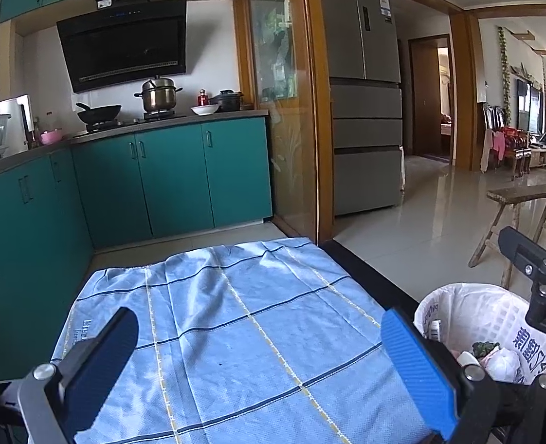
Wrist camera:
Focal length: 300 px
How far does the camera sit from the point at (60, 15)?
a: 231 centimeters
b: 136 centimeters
b
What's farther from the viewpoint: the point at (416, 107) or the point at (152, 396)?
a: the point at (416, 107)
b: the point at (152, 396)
a
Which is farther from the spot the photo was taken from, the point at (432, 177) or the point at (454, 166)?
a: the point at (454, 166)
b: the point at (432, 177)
a
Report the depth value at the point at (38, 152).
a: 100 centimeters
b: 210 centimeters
a
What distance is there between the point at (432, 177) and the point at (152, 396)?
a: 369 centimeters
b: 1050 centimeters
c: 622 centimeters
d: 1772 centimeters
a
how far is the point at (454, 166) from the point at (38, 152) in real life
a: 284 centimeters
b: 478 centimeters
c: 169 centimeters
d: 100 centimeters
b
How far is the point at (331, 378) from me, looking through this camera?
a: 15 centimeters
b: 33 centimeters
b
